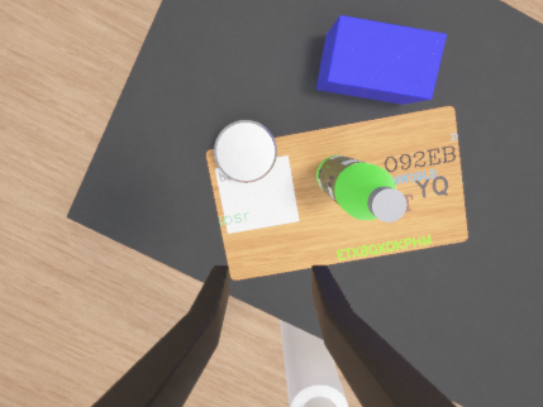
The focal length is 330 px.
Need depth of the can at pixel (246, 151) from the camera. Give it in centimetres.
approximately 43.3 cm

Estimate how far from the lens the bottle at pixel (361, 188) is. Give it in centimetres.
approximately 32.1 cm

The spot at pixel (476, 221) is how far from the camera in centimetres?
approximately 50.5 cm

